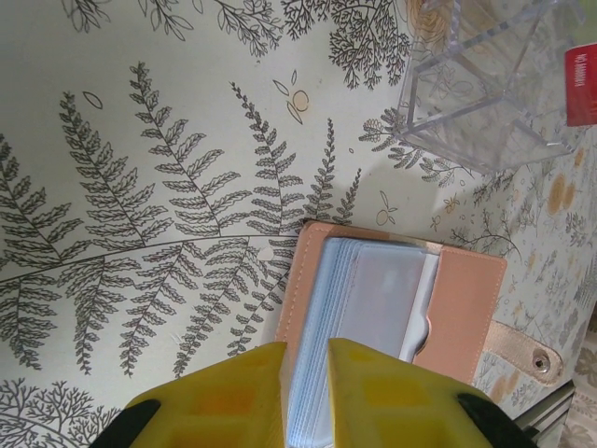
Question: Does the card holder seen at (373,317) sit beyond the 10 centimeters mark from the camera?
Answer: yes

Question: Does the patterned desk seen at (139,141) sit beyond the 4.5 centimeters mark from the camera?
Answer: yes

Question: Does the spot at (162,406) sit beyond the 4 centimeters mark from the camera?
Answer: yes

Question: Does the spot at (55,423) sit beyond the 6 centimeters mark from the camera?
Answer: yes

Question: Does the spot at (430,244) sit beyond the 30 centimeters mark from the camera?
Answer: no

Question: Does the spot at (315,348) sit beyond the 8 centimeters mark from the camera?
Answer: yes

